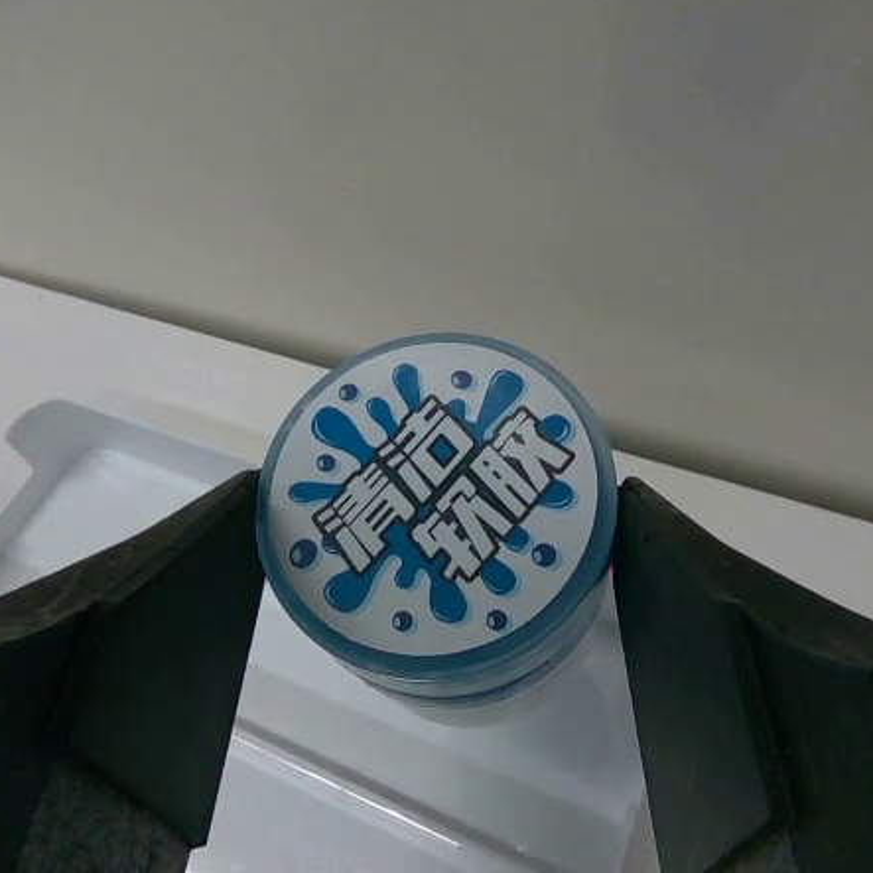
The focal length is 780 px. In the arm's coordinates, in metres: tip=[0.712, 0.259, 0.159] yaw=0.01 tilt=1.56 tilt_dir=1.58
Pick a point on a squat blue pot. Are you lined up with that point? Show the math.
Squat blue pot: pixel (436, 509)
Going straight down, the gripper lands at: (438, 493)
Gap right in the image ≈ 0.003 m
Gap up in the image ≈ -0.011 m
Image right, in the arm's axes = (cos(yaw), sin(yaw)) = (cos(0.01), sin(0.01)) = (1.000, 0.010)
Image up, in the arm's axes = (-sin(yaw), cos(yaw)) = (-0.010, 1.000)
Move = gap right × image right + gap up × image up = 0.003 × (1.000, 0.010) + (-0.011) × (-0.010, 1.000) = (0.003, -0.011) m
Target = tip + move = (0.712, 0.259) + (0.003, -0.011) = (0.715, 0.248) m
Length of the move = √(0.003² + (-0.011)²) = 0.011 m
Lined up (within 0.02 m)? 0.011 < 0.02, so yes
